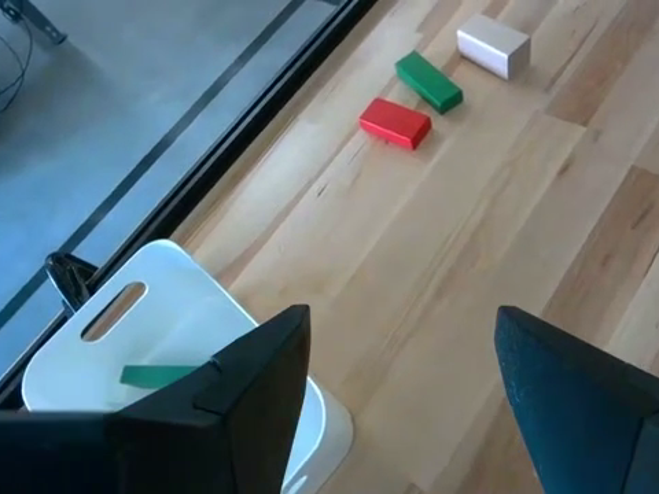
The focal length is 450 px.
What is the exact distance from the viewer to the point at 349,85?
0.453 meters

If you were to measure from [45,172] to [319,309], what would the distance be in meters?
2.172

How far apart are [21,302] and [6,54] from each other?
5.445ft

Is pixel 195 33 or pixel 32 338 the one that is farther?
pixel 195 33

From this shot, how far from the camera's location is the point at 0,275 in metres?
1.874

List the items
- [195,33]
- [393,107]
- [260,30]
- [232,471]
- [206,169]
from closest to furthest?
1. [232,471]
2. [393,107]
3. [206,169]
4. [260,30]
5. [195,33]

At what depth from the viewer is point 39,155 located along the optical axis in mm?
2165

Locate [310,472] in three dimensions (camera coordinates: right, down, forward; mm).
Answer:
(-10, 126, 247)

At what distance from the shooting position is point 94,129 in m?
2.118

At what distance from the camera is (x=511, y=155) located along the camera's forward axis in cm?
35.3

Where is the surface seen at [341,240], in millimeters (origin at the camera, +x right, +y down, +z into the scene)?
(11, -5, 373)

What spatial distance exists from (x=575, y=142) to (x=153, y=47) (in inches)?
93.90

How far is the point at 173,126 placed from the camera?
193.6cm

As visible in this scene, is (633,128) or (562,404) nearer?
(562,404)

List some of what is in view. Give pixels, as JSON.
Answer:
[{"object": "green block", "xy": [164, 373]}]

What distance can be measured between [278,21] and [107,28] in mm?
1087

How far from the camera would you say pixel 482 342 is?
0.297 metres

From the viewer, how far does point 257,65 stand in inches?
76.27
